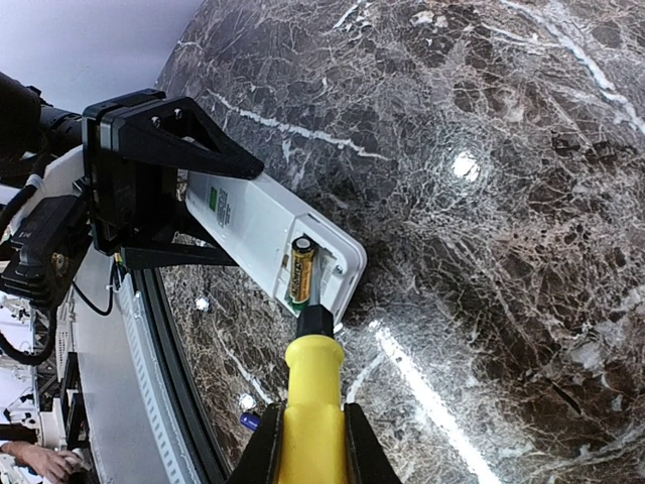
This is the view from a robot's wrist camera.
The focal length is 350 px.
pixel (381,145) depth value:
7.3 inches
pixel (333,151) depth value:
8.3 inches
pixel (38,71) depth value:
17.2 inches
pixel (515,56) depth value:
5.3 inches
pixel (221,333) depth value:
10.2 inches
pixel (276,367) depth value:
8.4 inches
